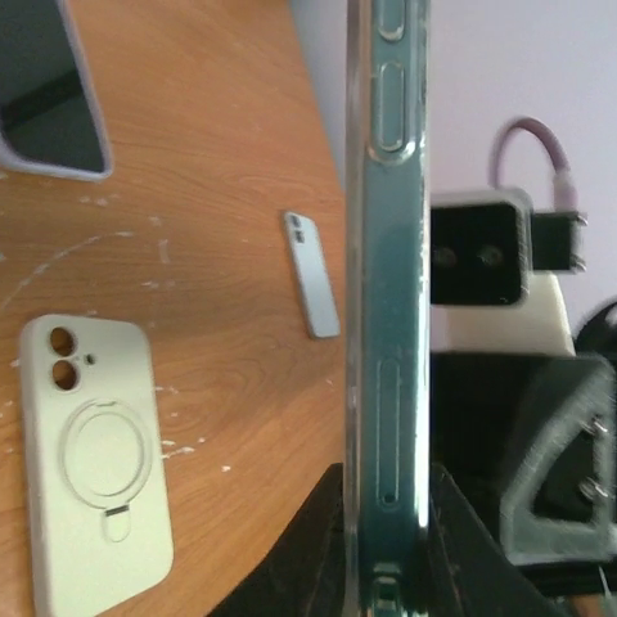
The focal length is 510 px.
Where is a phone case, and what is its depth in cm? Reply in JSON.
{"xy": [388, 257], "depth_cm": 6.5}
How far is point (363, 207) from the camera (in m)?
0.07
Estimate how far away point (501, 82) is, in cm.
72.8
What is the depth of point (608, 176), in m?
0.70
